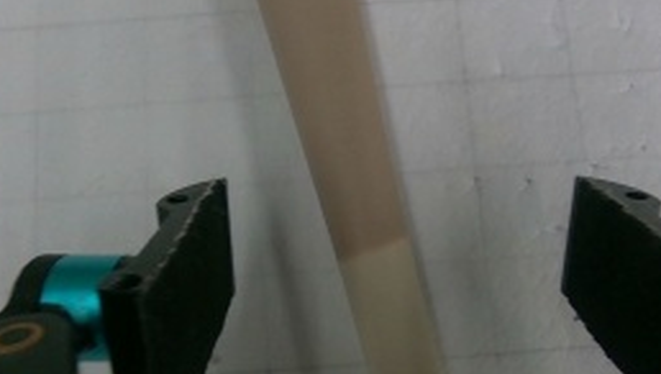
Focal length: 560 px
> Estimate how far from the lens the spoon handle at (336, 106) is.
121 mm
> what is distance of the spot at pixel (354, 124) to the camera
121 mm
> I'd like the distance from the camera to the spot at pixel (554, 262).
116 mm
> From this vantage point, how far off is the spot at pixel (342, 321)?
115 mm
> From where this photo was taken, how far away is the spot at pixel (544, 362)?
113 mm
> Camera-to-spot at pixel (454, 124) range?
122 mm
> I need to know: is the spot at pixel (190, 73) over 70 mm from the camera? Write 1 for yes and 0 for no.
1
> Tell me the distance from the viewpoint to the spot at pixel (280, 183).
121 mm
